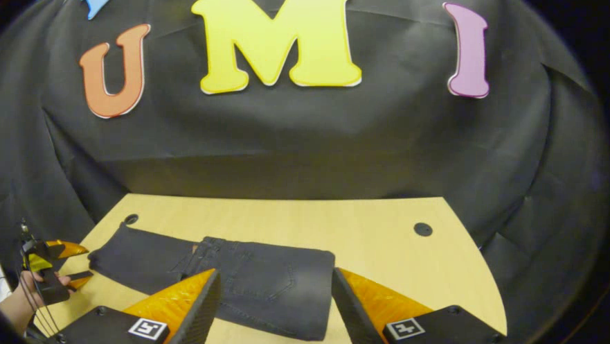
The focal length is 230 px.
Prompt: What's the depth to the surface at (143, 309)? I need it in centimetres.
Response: Approx. 6.7 cm.

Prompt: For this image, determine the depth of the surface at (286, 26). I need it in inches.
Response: Approx. 15.4 in.

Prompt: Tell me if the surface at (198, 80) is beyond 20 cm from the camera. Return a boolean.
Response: True

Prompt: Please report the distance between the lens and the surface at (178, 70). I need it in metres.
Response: Approx. 0.453 m.

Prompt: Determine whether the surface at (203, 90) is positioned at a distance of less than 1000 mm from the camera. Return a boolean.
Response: True

